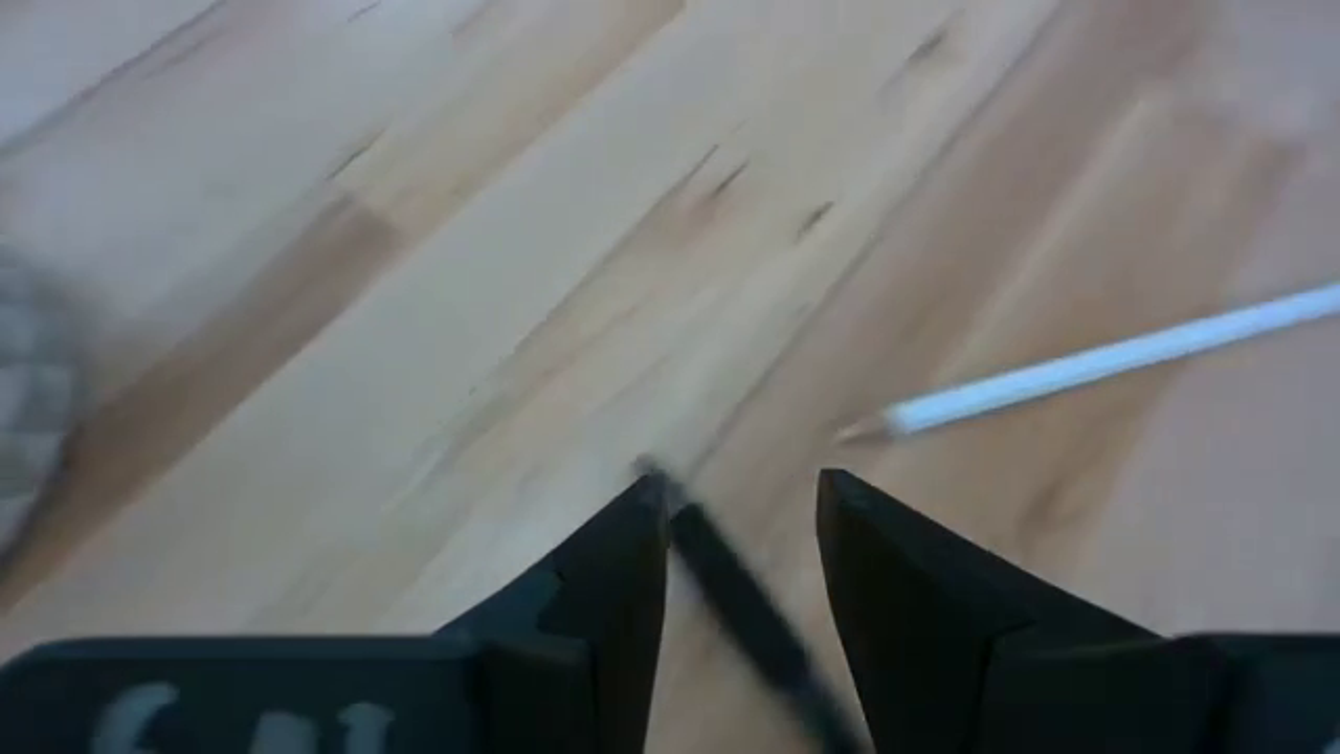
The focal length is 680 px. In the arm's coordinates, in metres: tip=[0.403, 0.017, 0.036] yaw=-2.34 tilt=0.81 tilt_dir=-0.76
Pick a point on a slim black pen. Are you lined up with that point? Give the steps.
Slim black pen: at (731, 608)
Where the gripper would land if lowered vertically: (727, 552)
Error right in the image ≈ 0.001 m
Error up in the image ≈ -0.011 m
Image right, in the arm's axes = (cos(yaw), sin(yaw)) = (cos(-2.34), sin(-2.34)) = (-0.696, -0.718)
Image up, in the arm's axes = (-sin(yaw), cos(yaw)) = (0.718, -0.696)
Move = error right × image right + error up × image up = 0.001 × (-0.696, -0.718) + (-0.011) × (0.718, -0.696) = (-0.009, 0.007) m
Goal = tip + move = (0.403, 0.017) + (-0.009, 0.007) = (0.394, 0.024) m
Distance to move = √((-0.009)² + 0.007²) = 0.011 m
Lined up (within 0.02 m)? 0.011 < 0.02, so yes
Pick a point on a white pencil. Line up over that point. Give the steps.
White pencil: at (1108, 361)
Where the gripper would land if lowered vertically: (727, 552)
Error right in the image ≈ 0.092 m
Error up in the image ≈ 0.044 m
Image right, in the arm's axes = (cos(yaw), sin(yaw)) = (cos(-2.34), sin(-2.34)) = (-0.696, -0.718)
Image up, in the arm's axes = (-sin(yaw), cos(yaw)) = (0.718, -0.696)
Move = error right × image right + error up × image up = 0.092 × (-0.696, -0.718) + 0.044 × (0.718, -0.696) = (-0.032, -0.097) m
Goal = tip + move = (0.403, 0.017) + (-0.032, -0.097) = (0.371, -0.080) m
Distance to move = √((-0.032)² + (-0.097)²) = 0.102 m
Lined up before the move (within 0.02 m)? 0.102 ≥ 0.02, so no
